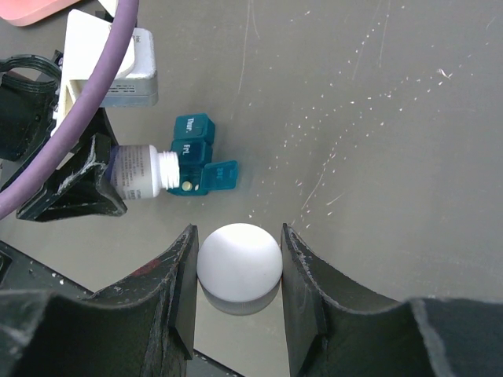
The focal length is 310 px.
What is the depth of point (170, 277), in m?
0.086
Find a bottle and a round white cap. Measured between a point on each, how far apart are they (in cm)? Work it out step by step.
Bottle: at (142, 170), depth ≈ 27.2 cm
Round white cap: at (240, 262), depth ≈ 13.3 cm
Gap in the image plane ≈ 10.3 cm
Depth gap = 27.2 - 13.3 = 13.9 cm
Distance = √(gap in the image plane² + depth gap²) = √(10.3² + 13.9²) = 17.3 cm
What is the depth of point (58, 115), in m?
0.172
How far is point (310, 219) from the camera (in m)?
0.283
